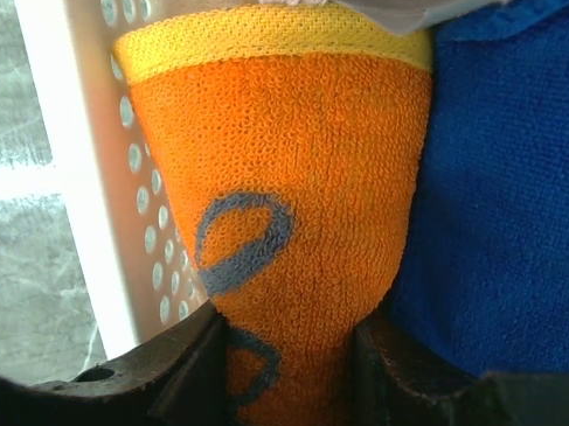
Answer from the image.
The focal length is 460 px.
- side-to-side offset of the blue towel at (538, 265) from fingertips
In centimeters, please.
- right by 5.2 centimeters
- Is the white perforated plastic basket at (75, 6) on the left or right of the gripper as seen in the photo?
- left
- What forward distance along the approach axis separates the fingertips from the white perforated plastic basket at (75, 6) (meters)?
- about 0.007 meters
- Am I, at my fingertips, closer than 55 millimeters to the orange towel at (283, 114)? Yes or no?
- no
